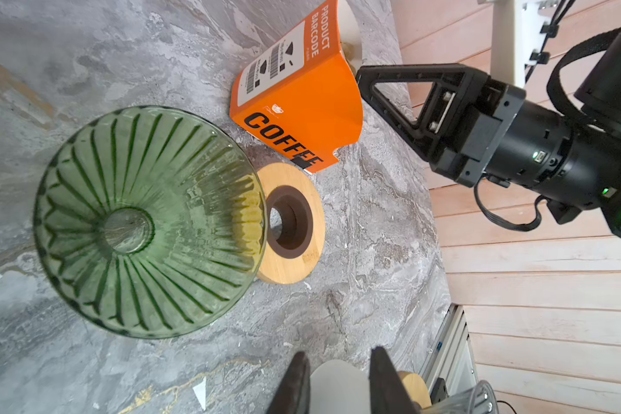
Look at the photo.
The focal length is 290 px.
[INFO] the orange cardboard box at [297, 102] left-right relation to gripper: left
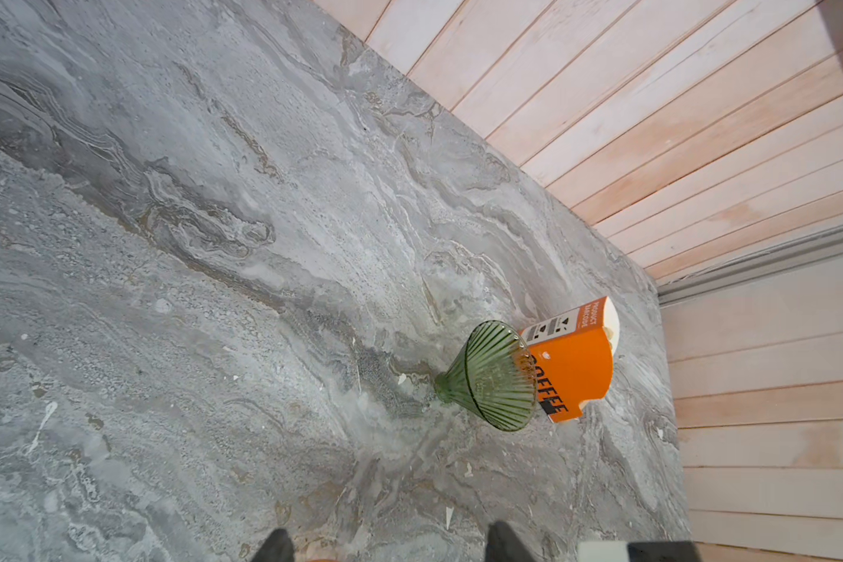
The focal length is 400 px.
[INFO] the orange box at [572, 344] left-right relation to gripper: right
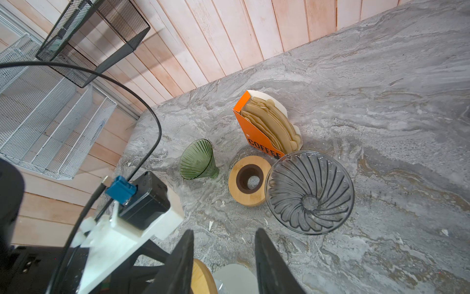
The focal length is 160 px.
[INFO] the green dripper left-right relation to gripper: left
